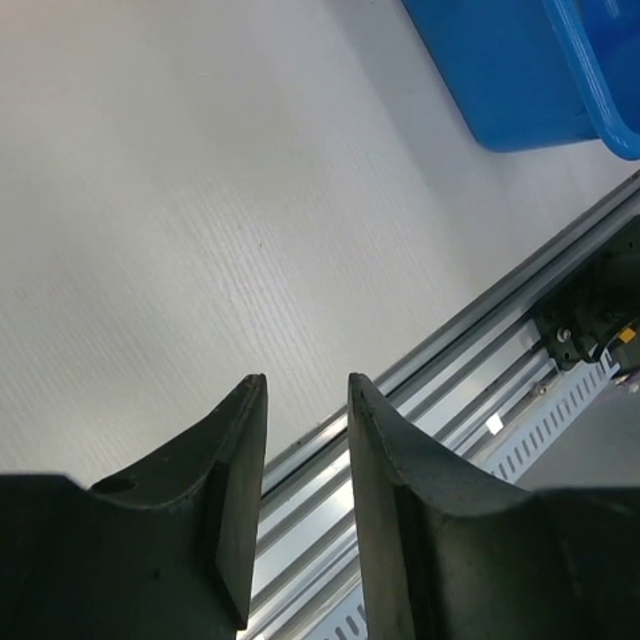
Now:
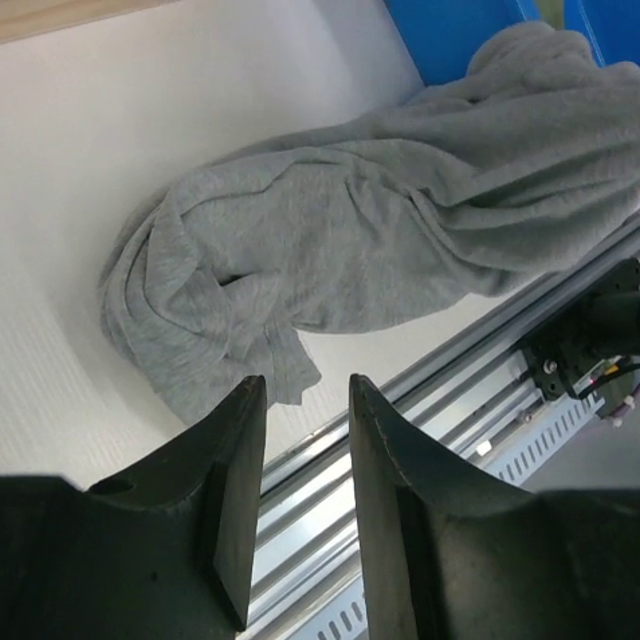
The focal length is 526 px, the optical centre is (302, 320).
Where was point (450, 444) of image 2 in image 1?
[460, 426]
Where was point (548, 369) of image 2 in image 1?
[561, 338]
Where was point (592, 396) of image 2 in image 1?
[606, 361]
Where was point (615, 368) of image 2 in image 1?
[630, 332]
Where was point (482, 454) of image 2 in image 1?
[495, 432]
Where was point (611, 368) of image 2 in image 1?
[626, 332]
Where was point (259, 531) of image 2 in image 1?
[269, 530]
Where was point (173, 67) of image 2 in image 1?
[142, 30]
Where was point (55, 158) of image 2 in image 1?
[16, 142]
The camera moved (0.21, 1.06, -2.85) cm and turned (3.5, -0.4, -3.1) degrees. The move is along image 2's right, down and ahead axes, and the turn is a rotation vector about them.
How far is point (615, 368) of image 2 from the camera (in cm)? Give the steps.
Same point in image 1: (630, 332)
Lens distortion: small
Without the rotation = (630, 332) rotated by (-3.5, 0.4, 3.1) degrees = (635, 382)
Parallax in x = 635 - 615 = 20 px
Pixels from centre = 635 - 302 = 333 px
Depth = (focal length * move right - pixels from centre * move ahead) / parallax = (526 * 0.21 - 333 * (-2.85)) / 20 = (110.46 - (-949.05)) / 20 = 1059.51 / 20 = 53.0 cm
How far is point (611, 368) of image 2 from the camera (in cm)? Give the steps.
Same point in image 1: (626, 332)
Lens distortion: small
Without the rotation = (626, 332) rotated by (-3.5, 0.4, 3.1) degrees = (630, 382)
Parallax in x = 630 - 611 = 19 px
Pixels from centre = 630 - 302 = 328 px
Depth = (focal length * move right - pixels from centre * move ahead) / parallax = (526 * 0.21 - 328 * (-2.85)) / 19 = (110.46 - (-934.8)) / 19 = 1045.26 / 19 = 55.0 cm
